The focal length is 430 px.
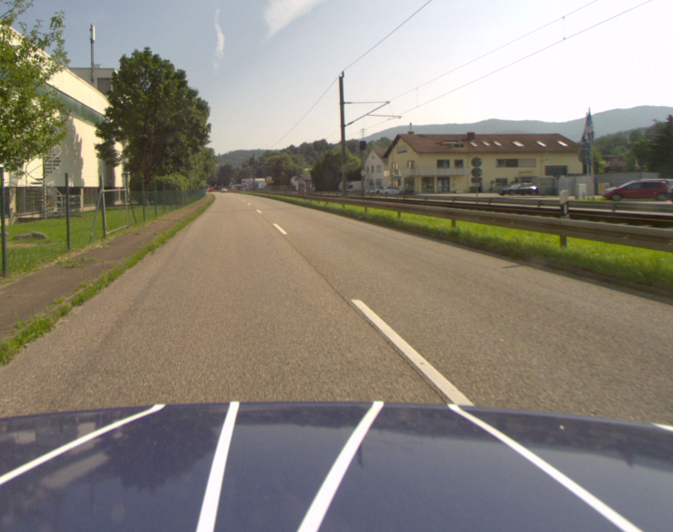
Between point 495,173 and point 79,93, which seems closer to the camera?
point 79,93

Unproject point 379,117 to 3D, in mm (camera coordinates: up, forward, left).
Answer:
(10881, 31448, -3028)

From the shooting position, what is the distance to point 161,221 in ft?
61.3

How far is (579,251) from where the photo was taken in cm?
994

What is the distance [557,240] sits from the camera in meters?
8.95

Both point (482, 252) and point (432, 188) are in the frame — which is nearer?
point (482, 252)

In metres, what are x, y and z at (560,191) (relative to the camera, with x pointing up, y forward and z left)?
(9.16, 56.36, -25.03)

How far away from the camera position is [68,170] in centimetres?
2492

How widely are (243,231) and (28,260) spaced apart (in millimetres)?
8217

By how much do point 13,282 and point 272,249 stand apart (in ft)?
20.5

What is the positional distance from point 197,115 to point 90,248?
18.4 metres

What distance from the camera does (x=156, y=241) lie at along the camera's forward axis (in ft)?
37.8

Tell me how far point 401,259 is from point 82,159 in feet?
90.7

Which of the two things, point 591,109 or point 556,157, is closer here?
point 591,109

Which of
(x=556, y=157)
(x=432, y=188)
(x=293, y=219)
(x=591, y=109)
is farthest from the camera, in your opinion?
(x=556, y=157)

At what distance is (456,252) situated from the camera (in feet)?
36.2

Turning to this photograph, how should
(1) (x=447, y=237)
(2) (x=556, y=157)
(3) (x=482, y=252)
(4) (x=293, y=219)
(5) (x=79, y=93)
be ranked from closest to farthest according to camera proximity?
(3) (x=482, y=252) < (1) (x=447, y=237) < (4) (x=293, y=219) < (5) (x=79, y=93) < (2) (x=556, y=157)

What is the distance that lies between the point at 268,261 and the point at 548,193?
182ft

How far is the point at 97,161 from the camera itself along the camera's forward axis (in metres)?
30.9

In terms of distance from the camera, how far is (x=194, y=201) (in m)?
38.5

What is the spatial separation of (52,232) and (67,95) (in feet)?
55.9

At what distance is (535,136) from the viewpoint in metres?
78.5

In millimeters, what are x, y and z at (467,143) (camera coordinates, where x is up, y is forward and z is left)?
(19645, 72123, -19943)
